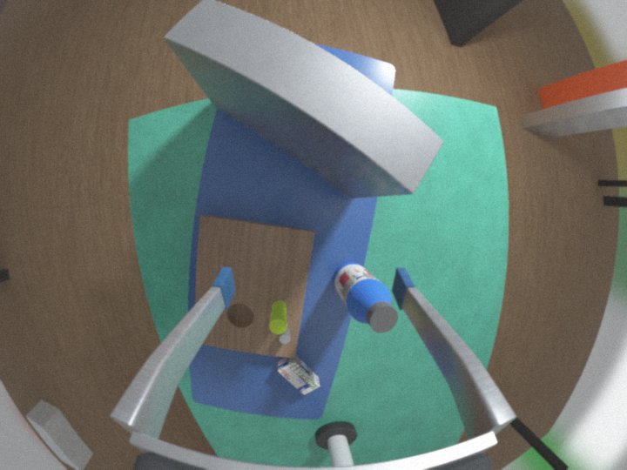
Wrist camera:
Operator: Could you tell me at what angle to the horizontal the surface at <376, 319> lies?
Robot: 1°.
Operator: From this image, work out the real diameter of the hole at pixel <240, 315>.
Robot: 39 millimetres.
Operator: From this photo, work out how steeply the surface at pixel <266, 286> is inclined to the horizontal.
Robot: 0°.
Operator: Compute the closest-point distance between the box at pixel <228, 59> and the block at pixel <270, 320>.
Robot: 68 millimetres.
